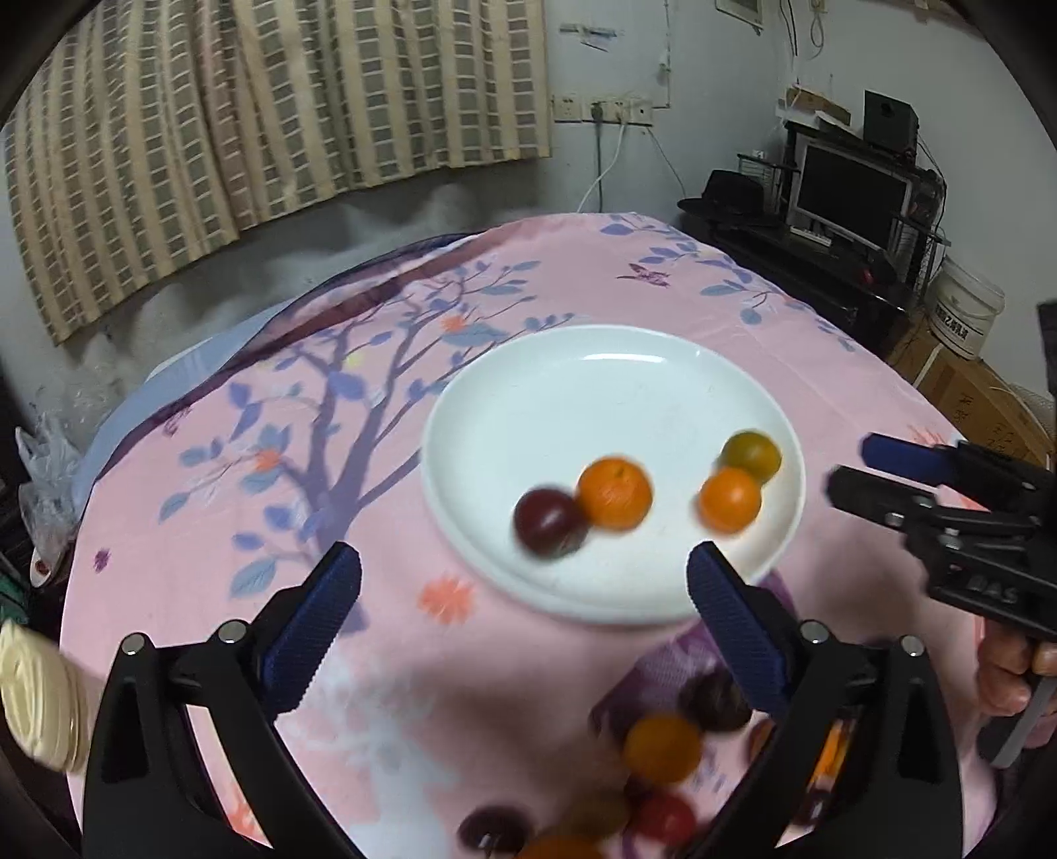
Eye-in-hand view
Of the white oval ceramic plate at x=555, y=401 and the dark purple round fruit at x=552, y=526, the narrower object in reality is the dark purple round fruit.
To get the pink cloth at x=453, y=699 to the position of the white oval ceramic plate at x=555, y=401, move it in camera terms 6.1 centimetres to the right, 16.0 centimetres up and 14.6 centimetres forward.
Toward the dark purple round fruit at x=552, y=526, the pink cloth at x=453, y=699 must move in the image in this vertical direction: up.
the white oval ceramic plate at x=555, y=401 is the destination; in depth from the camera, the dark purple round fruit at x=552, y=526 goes farther
